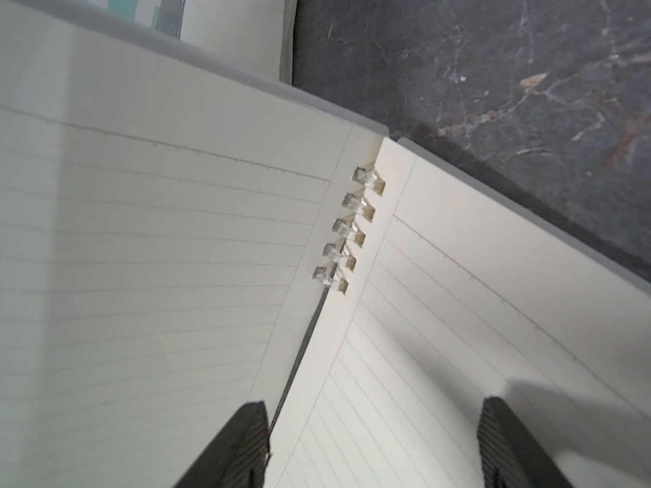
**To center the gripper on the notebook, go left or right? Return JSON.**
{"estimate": "left"}

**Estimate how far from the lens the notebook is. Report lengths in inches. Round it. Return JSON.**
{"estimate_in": 4}

